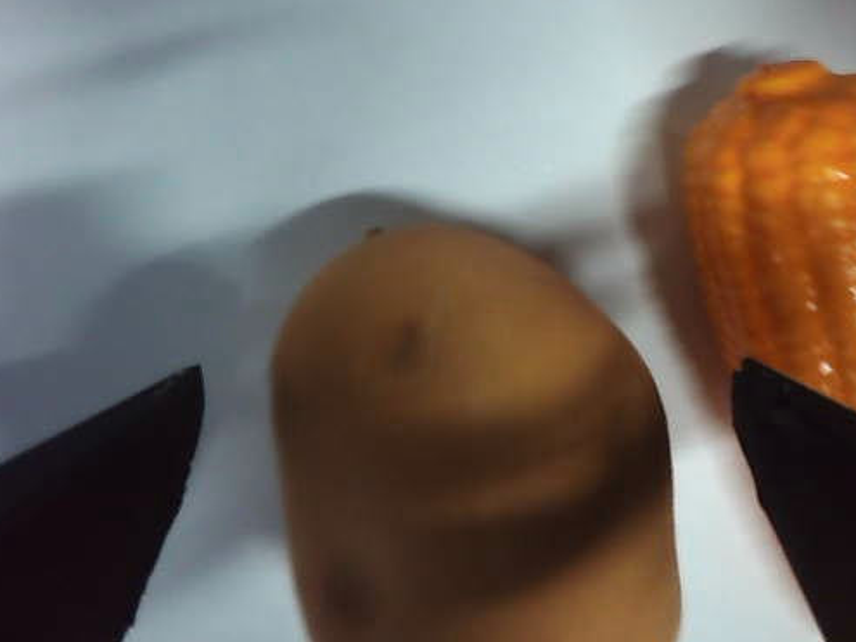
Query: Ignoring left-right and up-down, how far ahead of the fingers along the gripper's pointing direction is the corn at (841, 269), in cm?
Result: Close to 1.9 cm.
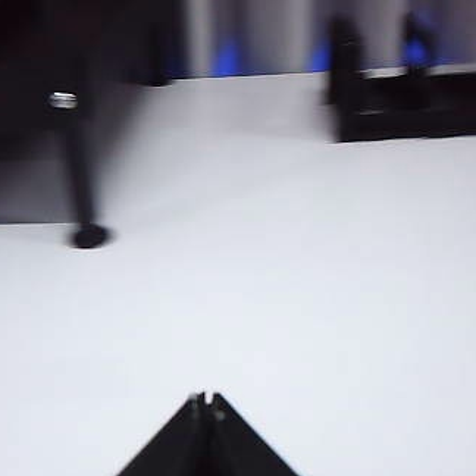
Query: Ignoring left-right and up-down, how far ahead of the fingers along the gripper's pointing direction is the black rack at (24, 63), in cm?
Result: Close to 27.2 cm.
